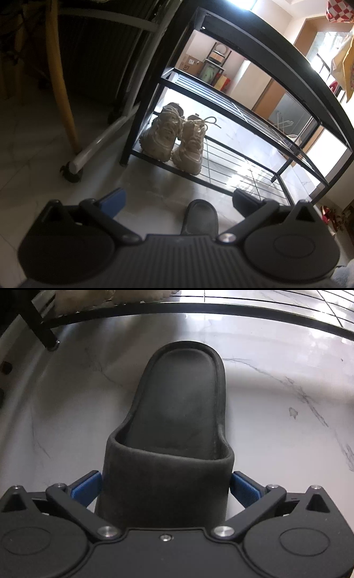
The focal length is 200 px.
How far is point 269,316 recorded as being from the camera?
0.650 feet

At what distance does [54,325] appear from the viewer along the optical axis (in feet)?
0.757

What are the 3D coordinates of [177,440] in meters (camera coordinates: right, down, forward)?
(0.001, 0.005, 0.156)

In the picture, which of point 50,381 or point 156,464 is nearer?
point 156,464

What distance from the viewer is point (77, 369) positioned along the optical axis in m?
0.250

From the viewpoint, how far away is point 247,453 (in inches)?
7.15

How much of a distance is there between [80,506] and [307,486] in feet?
0.633

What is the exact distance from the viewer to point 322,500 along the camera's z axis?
6.9 cm

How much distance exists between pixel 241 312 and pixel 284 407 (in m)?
0.126

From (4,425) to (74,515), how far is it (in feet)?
1.004

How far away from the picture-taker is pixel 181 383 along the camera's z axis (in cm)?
17.6

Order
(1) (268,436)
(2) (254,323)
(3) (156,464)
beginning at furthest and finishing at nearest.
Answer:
1. (2) (254,323)
2. (1) (268,436)
3. (3) (156,464)

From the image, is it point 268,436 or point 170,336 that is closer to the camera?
point 268,436

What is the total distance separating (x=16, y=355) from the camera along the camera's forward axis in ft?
0.993

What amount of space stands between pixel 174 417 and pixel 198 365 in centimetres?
5.9

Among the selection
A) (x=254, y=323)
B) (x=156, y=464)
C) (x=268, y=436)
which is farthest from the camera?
(x=254, y=323)

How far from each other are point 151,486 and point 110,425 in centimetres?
12.0

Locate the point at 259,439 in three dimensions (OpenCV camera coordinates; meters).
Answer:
(0.081, 0.005, 0.185)

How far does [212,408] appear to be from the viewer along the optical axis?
0.161m

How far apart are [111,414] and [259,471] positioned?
6.59 inches

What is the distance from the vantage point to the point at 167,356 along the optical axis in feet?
0.629

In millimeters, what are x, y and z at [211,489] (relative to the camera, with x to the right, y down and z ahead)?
(21, 33, 115)
